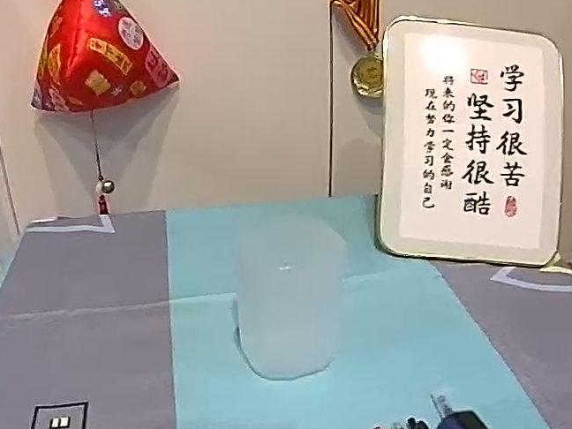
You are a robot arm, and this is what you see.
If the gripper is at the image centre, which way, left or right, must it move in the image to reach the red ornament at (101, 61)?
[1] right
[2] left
2
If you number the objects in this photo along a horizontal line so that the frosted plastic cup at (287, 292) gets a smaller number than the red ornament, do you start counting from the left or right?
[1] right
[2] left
1
